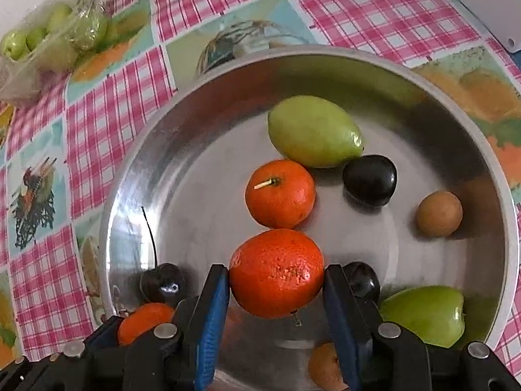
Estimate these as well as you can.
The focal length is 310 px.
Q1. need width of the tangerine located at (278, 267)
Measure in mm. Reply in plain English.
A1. Around 37 millimeters across.

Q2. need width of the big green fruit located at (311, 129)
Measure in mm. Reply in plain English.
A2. Around 49 millimeters across.

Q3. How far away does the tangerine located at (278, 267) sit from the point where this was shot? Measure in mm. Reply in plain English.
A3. Around 108 millimeters.

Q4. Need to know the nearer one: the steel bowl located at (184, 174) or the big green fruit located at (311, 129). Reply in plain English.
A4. The big green fruit.

